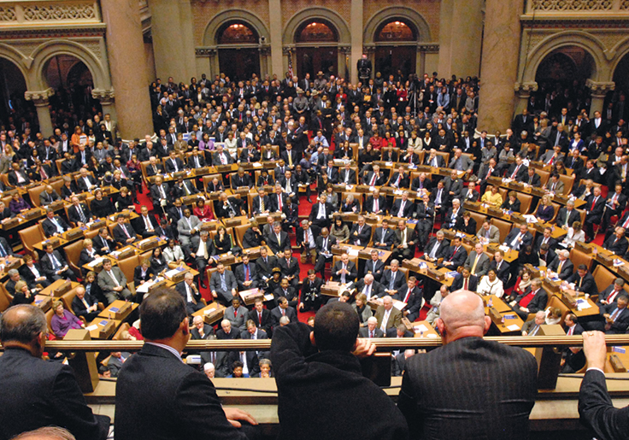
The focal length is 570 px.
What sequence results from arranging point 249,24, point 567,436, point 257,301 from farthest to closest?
point 249,24 > point 257,301 > point 567,436

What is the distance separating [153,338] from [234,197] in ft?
38.3

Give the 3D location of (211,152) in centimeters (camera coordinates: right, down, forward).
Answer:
(-303, -199, 1686)

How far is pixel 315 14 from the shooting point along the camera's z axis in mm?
23361

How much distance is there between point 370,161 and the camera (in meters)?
16.4

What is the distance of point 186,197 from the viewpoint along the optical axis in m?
13.9

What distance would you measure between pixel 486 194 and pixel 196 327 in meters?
7.71

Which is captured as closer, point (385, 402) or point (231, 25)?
point (385, 402)

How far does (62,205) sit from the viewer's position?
44.8 ft

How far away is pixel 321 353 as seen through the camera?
242 centimetres

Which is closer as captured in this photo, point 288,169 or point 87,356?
point 87,356

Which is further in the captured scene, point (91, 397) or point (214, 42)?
point (214, 42)

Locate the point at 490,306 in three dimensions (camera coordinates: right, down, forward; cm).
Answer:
(299, 146, 958)

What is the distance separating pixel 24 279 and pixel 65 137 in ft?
26.8

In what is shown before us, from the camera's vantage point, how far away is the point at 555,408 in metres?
2.98

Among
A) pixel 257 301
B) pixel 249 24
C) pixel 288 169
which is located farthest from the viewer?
pixel 249 24

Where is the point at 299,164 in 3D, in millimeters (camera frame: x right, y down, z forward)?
(-413, -1552, 15916)

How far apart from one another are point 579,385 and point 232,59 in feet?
76.9

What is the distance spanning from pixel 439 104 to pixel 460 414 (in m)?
19.3

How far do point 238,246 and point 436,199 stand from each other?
17.0 feet

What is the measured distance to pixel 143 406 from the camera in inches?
92.5

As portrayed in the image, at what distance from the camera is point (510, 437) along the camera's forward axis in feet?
7.56

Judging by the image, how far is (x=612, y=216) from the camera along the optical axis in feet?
43.4
